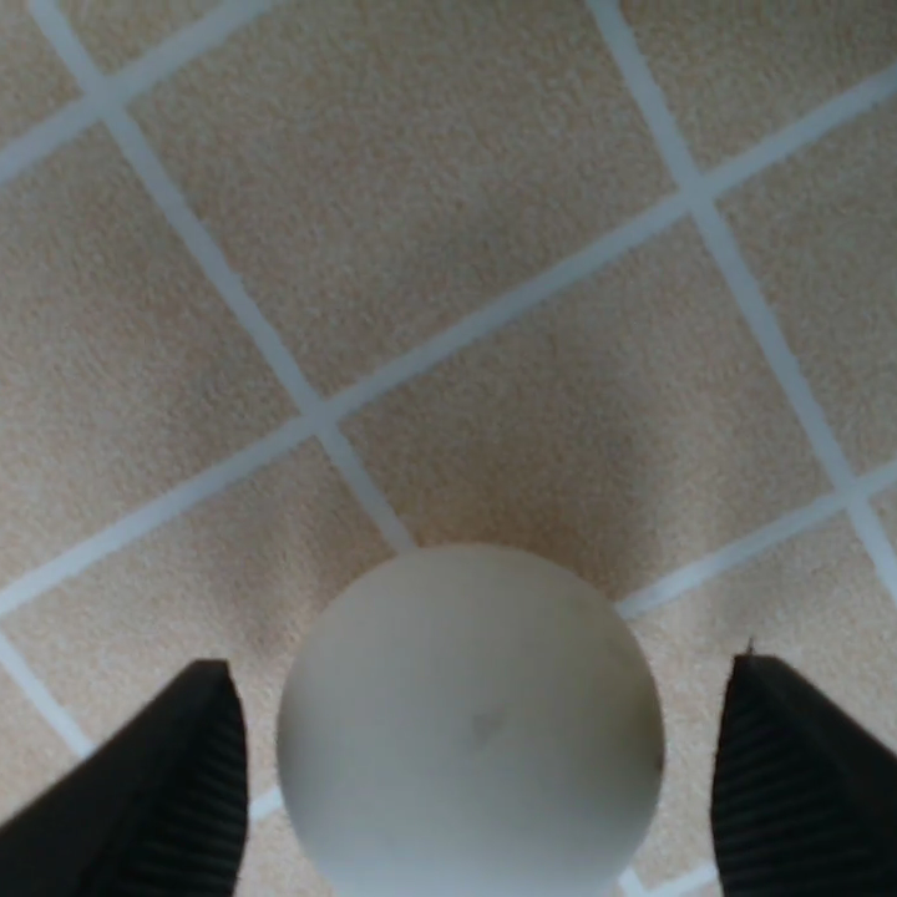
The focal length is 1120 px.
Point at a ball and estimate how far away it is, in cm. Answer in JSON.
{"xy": [474, 730], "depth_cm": 9.5}
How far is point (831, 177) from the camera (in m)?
0.115
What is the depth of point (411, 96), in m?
0.112
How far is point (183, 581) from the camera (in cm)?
12.8
